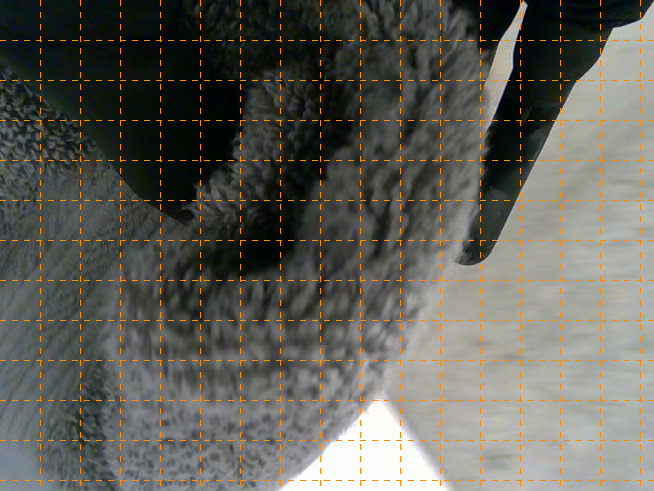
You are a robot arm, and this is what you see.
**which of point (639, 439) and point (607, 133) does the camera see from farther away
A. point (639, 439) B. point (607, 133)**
B

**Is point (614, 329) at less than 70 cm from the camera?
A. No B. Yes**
B

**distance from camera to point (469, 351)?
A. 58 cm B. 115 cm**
A

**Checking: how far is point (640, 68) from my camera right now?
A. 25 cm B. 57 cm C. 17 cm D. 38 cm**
B

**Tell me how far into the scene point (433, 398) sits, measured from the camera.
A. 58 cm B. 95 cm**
A

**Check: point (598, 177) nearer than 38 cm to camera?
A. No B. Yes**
A

